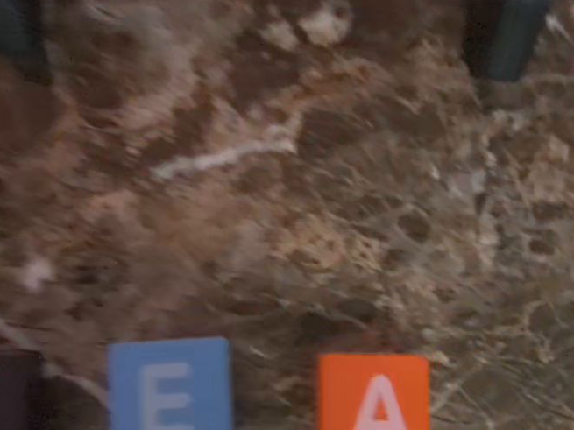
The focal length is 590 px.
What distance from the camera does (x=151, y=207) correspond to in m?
0.175

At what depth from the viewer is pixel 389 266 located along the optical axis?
0.174 meters

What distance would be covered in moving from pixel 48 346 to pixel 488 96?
0.148 meters

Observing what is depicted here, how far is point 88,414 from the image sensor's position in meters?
0.161

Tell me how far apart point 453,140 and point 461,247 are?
1.25 inches

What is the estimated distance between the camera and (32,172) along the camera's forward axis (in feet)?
0.579

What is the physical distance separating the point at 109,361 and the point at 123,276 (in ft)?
0.074

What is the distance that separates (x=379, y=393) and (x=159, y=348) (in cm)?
5.8

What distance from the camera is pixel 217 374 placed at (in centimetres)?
15.0

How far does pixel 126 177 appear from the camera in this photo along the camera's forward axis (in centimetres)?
17.7

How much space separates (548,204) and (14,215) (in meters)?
0.157

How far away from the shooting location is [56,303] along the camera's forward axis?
0.168m

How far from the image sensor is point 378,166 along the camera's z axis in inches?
7.13

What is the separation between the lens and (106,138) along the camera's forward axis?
7.07 inches

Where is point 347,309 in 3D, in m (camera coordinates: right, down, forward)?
(0.018, 0.027, 0.170)

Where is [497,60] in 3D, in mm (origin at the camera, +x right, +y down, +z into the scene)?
(62, -41, 174)

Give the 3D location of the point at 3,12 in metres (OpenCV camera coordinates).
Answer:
(-0.072, -0.047, 0.167)
